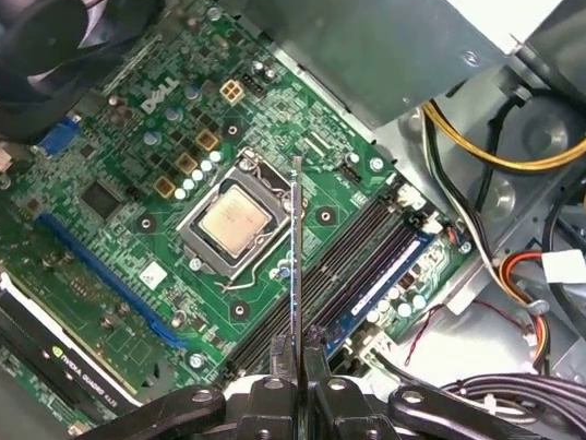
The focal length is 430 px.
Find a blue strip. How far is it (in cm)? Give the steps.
Position in the image: (61, 234)
Endpoints: (42, 214), (180, 346)
Size in the image = sqrt((180 - 42)^2 + (346 - 214)^2) = 191 px
True size: about 10.8 cm
Depth = focal length * true size / size in the image = 430 * 10.8 / 191 = 24.3 cm
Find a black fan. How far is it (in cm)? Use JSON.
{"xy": [13, 54], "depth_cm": 15.0}
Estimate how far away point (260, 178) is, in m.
0.254
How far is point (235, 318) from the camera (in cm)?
25.5
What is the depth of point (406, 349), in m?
0.263
